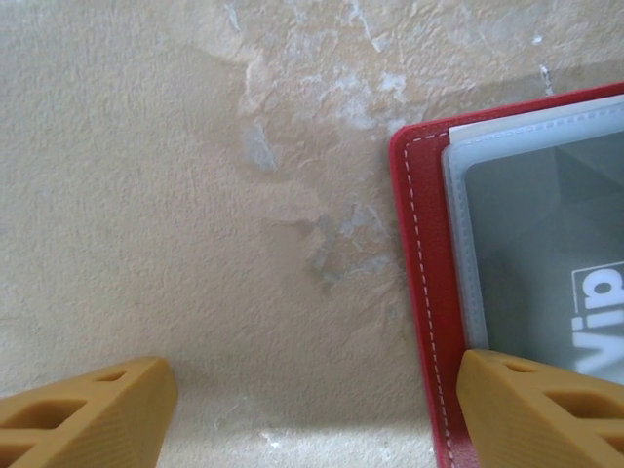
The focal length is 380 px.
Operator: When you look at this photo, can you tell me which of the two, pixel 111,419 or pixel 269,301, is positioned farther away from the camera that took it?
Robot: pixel 269,301
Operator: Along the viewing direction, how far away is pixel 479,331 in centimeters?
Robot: 9
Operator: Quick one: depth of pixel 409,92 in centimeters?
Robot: 9
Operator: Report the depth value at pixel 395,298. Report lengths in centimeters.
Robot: 9
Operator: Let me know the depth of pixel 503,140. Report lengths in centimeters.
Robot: 9
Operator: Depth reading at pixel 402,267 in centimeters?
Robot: 9
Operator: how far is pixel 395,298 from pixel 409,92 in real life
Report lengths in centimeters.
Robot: 5
